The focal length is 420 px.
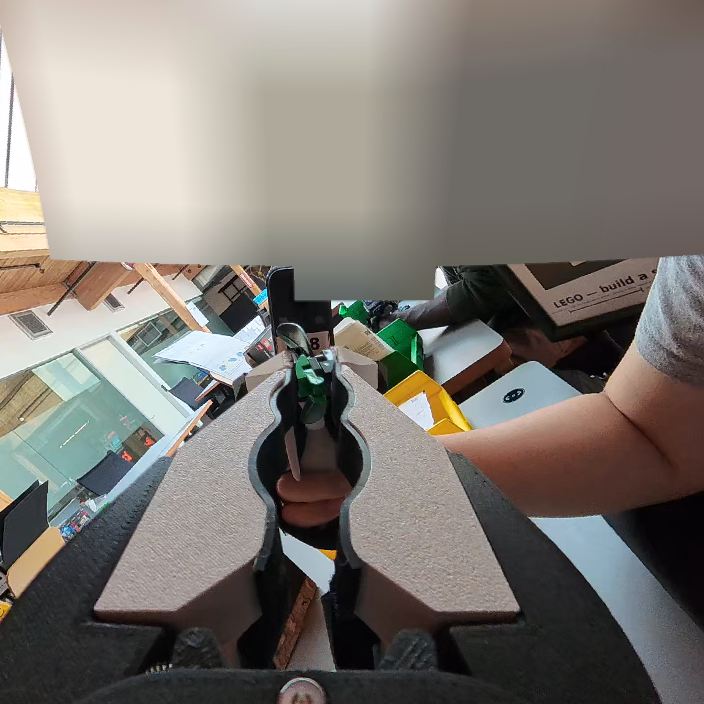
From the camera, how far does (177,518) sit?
0.239ft

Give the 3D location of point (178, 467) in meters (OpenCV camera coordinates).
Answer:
(-0.038, 0.026, 0.086)

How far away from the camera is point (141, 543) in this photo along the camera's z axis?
2.65 inches

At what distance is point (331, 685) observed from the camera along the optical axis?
0.151 ft

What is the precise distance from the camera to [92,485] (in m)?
3.141

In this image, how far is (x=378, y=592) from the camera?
0.064 m

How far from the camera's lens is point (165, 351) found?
148.3 cm

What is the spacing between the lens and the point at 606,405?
36.4cm

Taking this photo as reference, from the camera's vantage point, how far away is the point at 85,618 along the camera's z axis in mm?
54

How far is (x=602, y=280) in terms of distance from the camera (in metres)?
0.612

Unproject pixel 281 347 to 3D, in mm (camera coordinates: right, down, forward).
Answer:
(-53, 1, 301)

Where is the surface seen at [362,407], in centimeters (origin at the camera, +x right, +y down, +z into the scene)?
(0.2, 1.6, 11.1)
